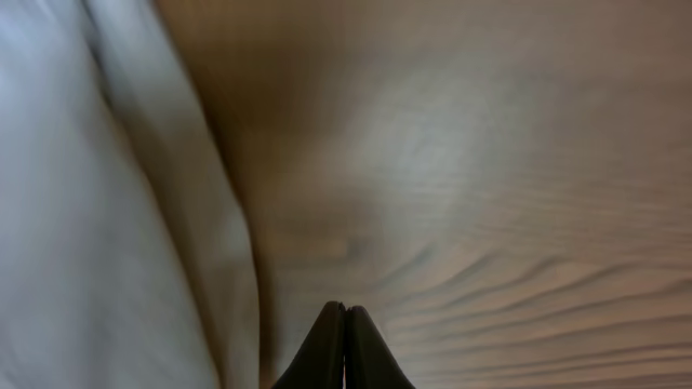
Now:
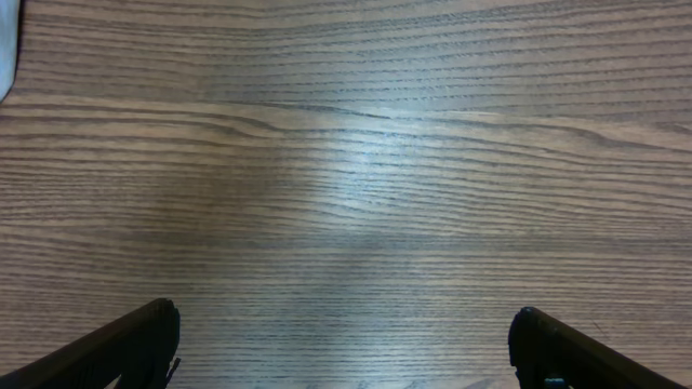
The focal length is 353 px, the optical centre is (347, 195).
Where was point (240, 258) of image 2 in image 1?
out of view
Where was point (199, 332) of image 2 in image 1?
out of view
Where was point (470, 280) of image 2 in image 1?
out of view
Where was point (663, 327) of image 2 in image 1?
out of view
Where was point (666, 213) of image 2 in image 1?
out of view
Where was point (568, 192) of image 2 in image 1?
out of view
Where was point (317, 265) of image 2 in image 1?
out of view
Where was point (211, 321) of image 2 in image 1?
out of view
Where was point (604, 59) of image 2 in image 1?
out of view
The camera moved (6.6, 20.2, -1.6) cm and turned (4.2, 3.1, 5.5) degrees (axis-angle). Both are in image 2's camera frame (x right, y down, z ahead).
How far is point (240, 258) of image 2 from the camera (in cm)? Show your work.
Same point in image 1: out of view, so can't triangulate
Depth ≈ 19.8 cm
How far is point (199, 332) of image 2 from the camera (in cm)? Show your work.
Same point in image 1: out of view, so can't triangulate
Depth ≈ 19.8 cm
